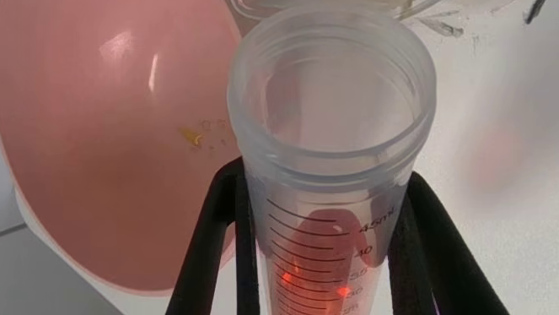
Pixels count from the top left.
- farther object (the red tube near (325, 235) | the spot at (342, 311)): the spot at (342, 311)
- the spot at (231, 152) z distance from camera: 27 centimetres
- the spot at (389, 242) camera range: 11 centimetres
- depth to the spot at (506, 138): 21 centimetres
